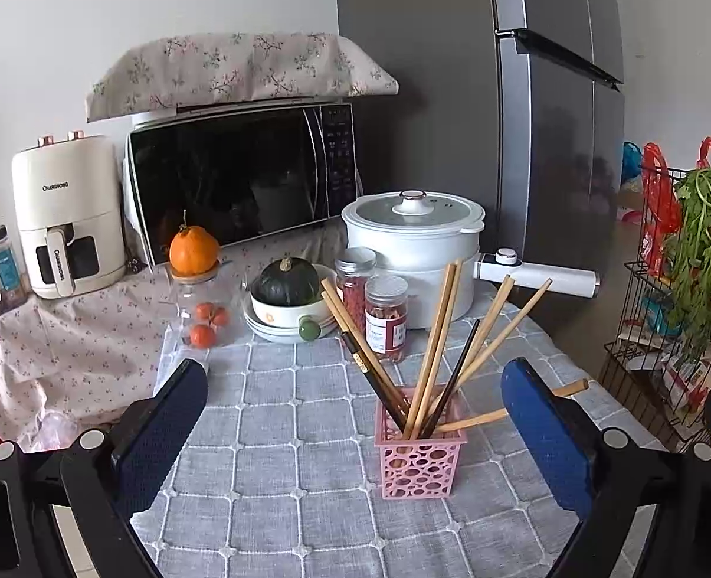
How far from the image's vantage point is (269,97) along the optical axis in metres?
0.583

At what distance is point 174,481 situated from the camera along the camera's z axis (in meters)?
0.339

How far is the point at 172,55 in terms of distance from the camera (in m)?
0.449

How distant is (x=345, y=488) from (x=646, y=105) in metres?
2.917

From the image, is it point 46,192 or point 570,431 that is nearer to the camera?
point 570,431

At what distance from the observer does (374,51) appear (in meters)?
0.814

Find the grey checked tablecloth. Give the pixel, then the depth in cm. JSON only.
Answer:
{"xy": [262, 473], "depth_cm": 36.3}

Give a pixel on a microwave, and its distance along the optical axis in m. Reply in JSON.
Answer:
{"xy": [245, 178], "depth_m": 0.633}

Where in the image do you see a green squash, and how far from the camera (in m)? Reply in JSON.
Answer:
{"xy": [289, 299], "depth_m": 0.565}

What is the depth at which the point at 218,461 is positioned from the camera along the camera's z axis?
1.222ft

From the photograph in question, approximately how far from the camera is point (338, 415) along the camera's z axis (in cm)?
44.4

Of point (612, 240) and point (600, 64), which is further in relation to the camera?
point (612, 240)

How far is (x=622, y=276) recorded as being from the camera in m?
1.342

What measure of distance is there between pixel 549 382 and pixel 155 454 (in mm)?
504

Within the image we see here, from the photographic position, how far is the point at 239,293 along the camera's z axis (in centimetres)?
63.8

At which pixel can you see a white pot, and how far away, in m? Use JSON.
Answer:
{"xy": [413, 237], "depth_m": 0.505}

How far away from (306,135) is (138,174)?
0.332 m

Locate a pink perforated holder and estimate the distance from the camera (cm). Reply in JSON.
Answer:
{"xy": [420, 461], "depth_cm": 29.7}

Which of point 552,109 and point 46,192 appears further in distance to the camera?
point 552,109

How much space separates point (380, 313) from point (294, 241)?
36.8 cm

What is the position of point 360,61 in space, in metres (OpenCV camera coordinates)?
(0.011, -0.453, 0.628)

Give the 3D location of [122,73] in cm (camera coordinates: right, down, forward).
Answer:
(-36.3, -32.4, 40.2)
